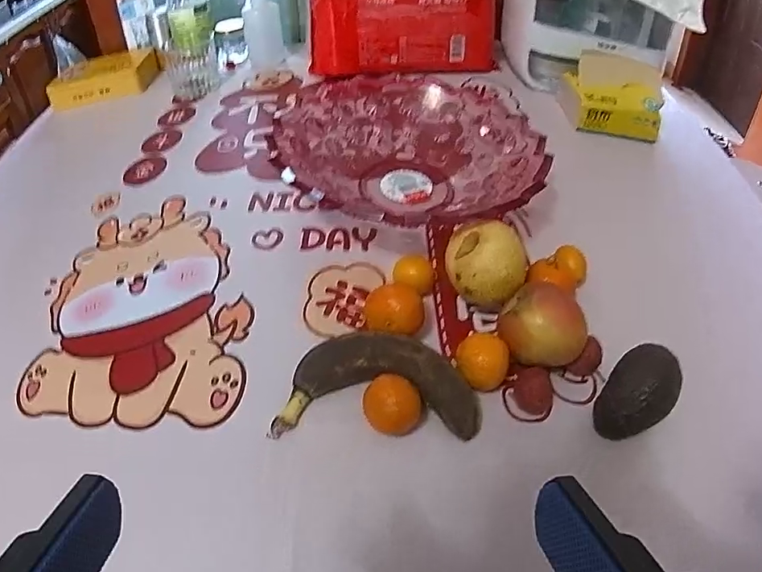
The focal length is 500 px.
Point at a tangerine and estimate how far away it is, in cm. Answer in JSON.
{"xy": [389, 403], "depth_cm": 31.9}
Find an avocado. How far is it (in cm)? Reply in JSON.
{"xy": [644, 384], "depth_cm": 29.4}
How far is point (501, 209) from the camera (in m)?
0.374
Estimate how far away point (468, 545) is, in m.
0.289
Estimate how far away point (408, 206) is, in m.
0.476
